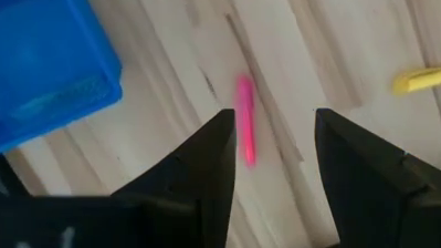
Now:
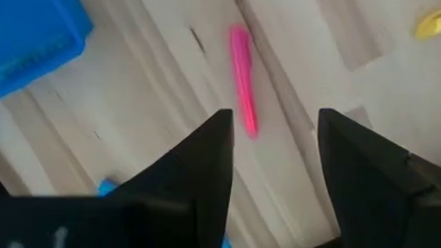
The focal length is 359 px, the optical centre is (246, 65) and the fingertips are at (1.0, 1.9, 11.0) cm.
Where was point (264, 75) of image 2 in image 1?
[264, 117]
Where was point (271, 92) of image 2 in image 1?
[268, 130]
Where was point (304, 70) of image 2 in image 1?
[297, 114]
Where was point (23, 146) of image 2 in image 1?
[59, 177]
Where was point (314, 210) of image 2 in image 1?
[297, 231]
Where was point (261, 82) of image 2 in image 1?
[260, 122]
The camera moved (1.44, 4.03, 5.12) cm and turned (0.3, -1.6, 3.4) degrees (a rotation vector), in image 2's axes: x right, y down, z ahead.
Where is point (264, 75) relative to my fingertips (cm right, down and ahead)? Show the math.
In image 1: (264, 117)
Lens distortion: small
Without the rotation = (264, 117) rotated by (-0.3, 1.6, -3.4) degrees = (277, 118)
Disparity in y = 118 − 75 = 43 px
Pixels from centre = 118 − 65 = 53 px
Depth = (focal length × move down − pixels from centre × move ahead) / disparity = (359 × 4.03 − 53 × 5.12) / 43 = (1446.77 − 271.36) / 43 = 1175.41 / 43 = 27.3 cm
Right of the camera = (x − centre x) × depth / focal length = (264 − 246) × 27.3 / 359 = 1.4 cm
Down from the camera = (y − centre y) × depth / focal length = (75 − 65) × 27.3 / 359 = 0.8 cm
From the fingertips = (right, down, depth) − fingertips = (1.4, 0.8, 27.3) − (1.0, 1.9, 11.0) = (0.4, -1.1, 16.3) cm
Is that point where the fingertips would close? no
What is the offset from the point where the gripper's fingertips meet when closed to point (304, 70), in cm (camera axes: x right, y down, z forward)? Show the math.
In image 1: (297, 114)
Lens distortion: small
Without the rotation = (297, 114) rotated by (-0.3, 1.6, -3.4) degrees = (310, 113)
Disparity in y = 113 − 70 = 43 px
Pixels from centre = 113 − 65 = 48 px
Depth = (focal length × move down − pixels from centre × move ahead) / disparity = (359 × 4.03 − 48 × 5.12) / 43 = (1446.77 − 245.76) / 43 = 1201.01 / 43 = 27.9 cm
Right of the camera = (x − centre x) × depth / focal length = (304 − 246) × 27.9 / 359 = 4.5 cm
Down from the camera = (y − centre y) × depth / focal length = (70 − 65) × 27.9 / 359 = 0.4 cm
From the fingertips = (right, down, depth) − fingertips = (4.5, 0.4, 27.9) − (1.0, 1.9, 11.0) = (3.5, -1.5, 16.9) cm
Is that point where the fingertips would close? no
